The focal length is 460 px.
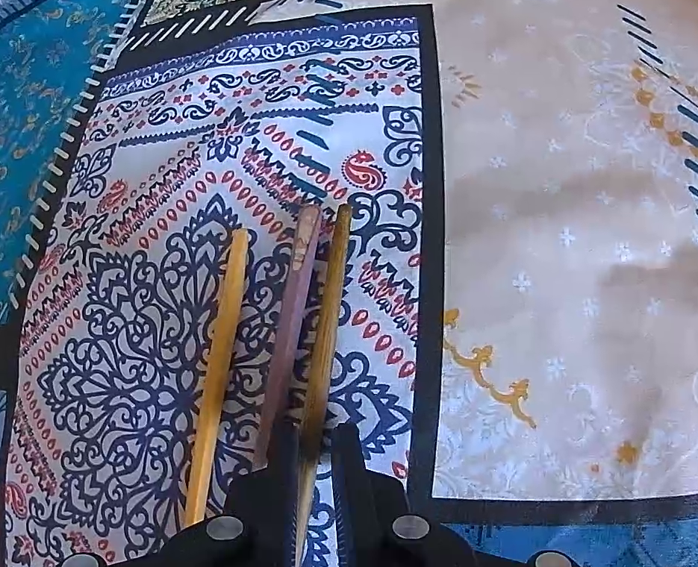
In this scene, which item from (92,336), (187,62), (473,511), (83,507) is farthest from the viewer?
(187,62)

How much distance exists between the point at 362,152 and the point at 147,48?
148mm

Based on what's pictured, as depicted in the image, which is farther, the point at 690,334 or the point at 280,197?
the point at 280,197

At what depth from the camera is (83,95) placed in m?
0.210

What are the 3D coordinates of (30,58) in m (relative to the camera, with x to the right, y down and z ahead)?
(-0.227, -0.174, 0.250)

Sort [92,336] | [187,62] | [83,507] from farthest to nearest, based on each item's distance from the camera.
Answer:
1. [187,62]
2. [92,336]
3. [83,507]

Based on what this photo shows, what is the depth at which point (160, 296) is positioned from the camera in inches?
6.13

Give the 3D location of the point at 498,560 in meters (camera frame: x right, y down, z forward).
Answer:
(0.027, 0.047, 0.067)

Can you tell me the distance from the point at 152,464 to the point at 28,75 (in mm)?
281

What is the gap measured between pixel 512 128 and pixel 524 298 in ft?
0.206

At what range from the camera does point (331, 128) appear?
0.164m

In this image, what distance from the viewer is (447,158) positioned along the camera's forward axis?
15.0 cm

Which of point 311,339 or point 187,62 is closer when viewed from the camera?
point 311,339

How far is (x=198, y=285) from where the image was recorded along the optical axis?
0.505 ft

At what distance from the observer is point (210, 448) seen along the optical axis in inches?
5.14

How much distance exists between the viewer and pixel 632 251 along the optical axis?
5.01 inches

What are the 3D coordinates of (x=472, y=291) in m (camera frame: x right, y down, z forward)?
(0.036, 0.002, 0.131)

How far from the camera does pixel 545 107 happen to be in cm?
15.0

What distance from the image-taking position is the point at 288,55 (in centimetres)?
18.4

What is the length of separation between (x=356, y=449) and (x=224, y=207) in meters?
0.102

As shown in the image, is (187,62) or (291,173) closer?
(291,173)

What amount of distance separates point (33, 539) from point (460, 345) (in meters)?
0.180

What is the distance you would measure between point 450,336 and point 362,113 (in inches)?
3.51
